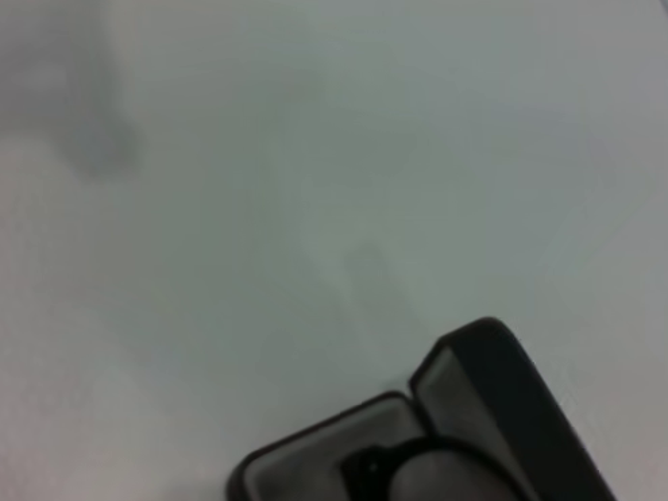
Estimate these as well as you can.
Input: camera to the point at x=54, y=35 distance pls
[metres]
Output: 0.294 m
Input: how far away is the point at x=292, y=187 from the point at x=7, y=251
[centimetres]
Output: 10.6 cm
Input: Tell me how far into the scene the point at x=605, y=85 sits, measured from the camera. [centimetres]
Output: 42.1 cm
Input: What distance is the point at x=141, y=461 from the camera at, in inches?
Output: 9.3 in
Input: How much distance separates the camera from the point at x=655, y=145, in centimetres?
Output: 41.8 cm
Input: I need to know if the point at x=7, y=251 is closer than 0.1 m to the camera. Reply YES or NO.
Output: NO
